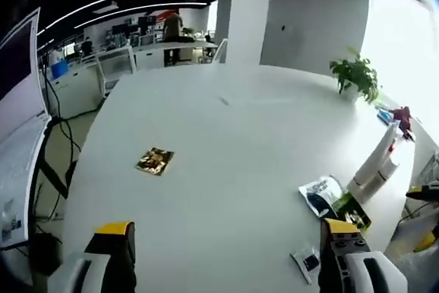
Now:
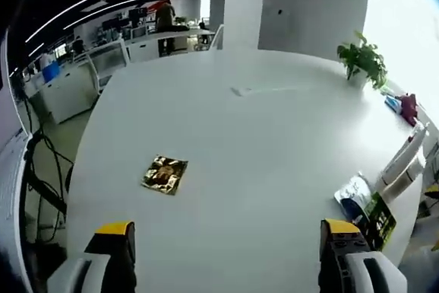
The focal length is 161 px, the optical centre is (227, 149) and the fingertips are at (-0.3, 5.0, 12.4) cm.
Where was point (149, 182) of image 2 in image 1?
[142, 165]
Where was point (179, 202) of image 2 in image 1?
[165, 182]
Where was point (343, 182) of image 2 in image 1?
[311, 179]
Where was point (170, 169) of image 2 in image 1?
[160, 157]
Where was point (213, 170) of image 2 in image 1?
[195, 160]
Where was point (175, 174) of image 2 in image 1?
[163, 161]
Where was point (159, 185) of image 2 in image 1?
[149, 168]
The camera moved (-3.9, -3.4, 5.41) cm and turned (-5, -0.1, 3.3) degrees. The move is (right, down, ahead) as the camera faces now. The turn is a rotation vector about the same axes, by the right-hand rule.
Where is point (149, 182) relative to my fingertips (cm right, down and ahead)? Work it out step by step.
Same point in image 1: (142, 165)
Lens distortion: large, but it has little effect on this depth
With the camera's turn undone = (142, 165) rotated by (5, 0.1, -3.3) degrees = (144, 156)
Shift in y = 156 - 182 = -26 px
Pixels from centre = 156 - 149 = 7 px
Depth = (focal length × move down - pixels from centre × move ahead) / shift = (161 × (-3.4) - 7 × 5.41) / (-26) = (-547.4 - 37.87) / (-26) = -585.27 / (-26) = 22.5 cm
Right of the camera ≈ -12.1 cm
Down from the camera ≈ 5.0 cm
From the fingertips = (right, down, depth) - fingertips = (-12.1, 5.0, 22.5) - (-0.3, 5.0, 12.4) = (-11.8, 0.0, 10.1) cm
Would closing now pinch that exact spot? no
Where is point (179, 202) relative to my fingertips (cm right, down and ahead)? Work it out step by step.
Same point in image 1: (165, 182)
Lens distortion: small
With the camera's turn undone = (165, 182) rotated by (5, 0.1, -3.3) degrees = (168, 171)
Shift in y = 171 - 202 = -31 px
Pixels from centre = 171 - 149 = 22 px
Depth = (focal length × move down - pixels from centre × move ahead) / shift = (161 × (-3.4) - 22 × 5.41) / (-31) = (-547.4 - 119.02) / (-31) = -666.42 / (-31) = 21.5 cm
Right of the camera ≈ -6.9 cm
Down from the camera ≈ 7.4 cm
From the fingertips = (right, down, depth) - fingertips = (-6.9, 7.4, 21.5) - (-0.3, 5.0, 12.4) = (-6.6, 2.4, 9.1) cm
Would closing now pinch that exact spot? no
